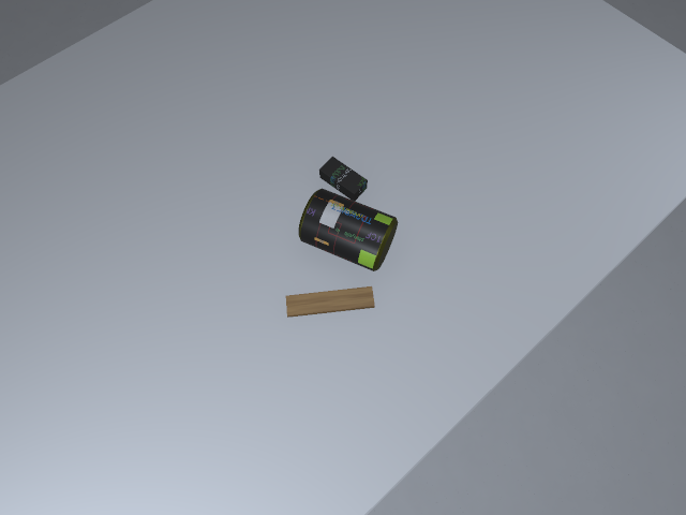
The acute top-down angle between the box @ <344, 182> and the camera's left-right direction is 39°.
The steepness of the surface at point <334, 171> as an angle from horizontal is 1°.
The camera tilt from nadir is 23°.
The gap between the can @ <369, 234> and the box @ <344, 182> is 24 mm.
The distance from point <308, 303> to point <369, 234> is 120 mm.
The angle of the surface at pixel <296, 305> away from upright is 90°.
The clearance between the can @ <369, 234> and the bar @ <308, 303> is 20 mm.
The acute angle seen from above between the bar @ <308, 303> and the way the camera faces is 86°.
